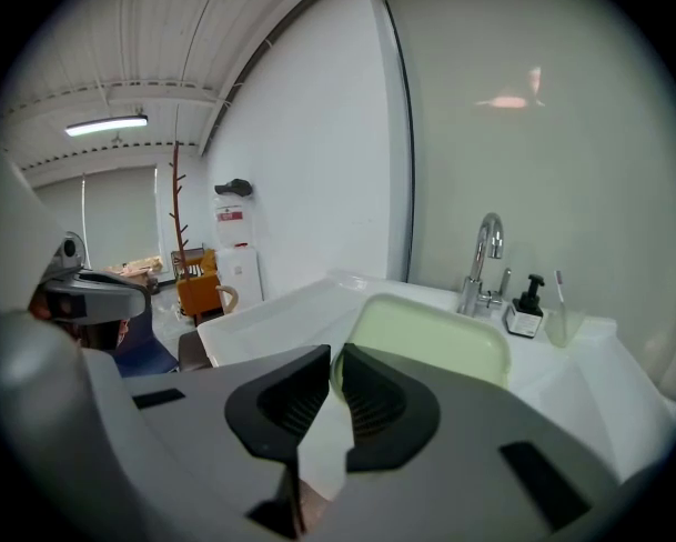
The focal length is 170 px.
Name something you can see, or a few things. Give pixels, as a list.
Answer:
- dish [430, 341]

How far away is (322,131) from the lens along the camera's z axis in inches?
22.72

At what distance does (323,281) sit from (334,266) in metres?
0.09

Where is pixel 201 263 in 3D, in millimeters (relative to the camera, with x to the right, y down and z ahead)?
(-2150, -94, 2223)

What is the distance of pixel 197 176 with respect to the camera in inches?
94.82

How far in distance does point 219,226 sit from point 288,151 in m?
0.73

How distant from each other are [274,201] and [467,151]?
3.141 ft

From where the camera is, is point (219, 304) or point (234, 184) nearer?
point (234, 184)

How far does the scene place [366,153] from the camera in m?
0.49

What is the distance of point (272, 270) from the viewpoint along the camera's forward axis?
109.0 centimetres

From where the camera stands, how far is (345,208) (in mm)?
598

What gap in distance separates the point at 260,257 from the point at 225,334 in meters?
0.94

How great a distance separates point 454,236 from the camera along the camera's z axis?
0.50 meters

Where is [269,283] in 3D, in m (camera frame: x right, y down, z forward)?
(-0.502, 0.095, 1.175)

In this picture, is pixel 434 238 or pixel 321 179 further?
pixel 321 179

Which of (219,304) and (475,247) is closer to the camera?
(475,247)

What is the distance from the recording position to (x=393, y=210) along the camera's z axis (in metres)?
0.50

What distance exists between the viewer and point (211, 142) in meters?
2.00
